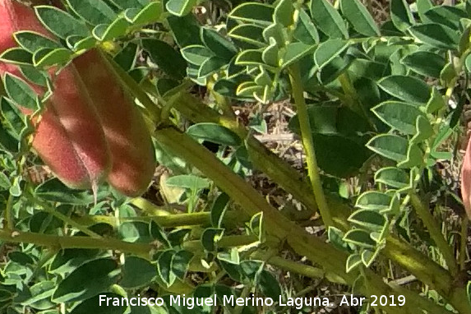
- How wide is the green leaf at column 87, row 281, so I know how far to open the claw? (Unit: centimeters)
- 0.8 cm
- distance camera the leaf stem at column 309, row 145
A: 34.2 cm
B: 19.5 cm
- A
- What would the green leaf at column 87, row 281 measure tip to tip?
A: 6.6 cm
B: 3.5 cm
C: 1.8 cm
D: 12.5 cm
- C
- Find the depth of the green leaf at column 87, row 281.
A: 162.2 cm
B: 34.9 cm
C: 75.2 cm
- B
